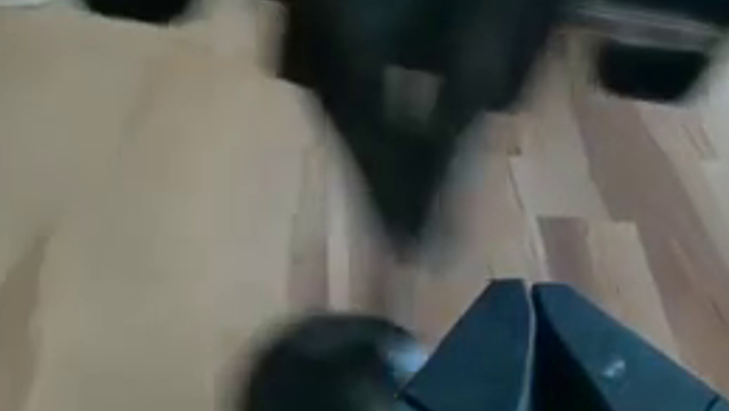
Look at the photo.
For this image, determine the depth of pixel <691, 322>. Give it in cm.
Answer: ~35 centimeters
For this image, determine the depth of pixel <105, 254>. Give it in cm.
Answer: ~35 centimeters
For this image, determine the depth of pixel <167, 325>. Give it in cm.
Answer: ~33 centimeters
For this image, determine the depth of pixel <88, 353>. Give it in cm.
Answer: ~32 centimeters
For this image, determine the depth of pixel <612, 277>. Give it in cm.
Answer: ~36 centimeters
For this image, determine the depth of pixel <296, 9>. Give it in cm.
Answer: ~21 centimeters
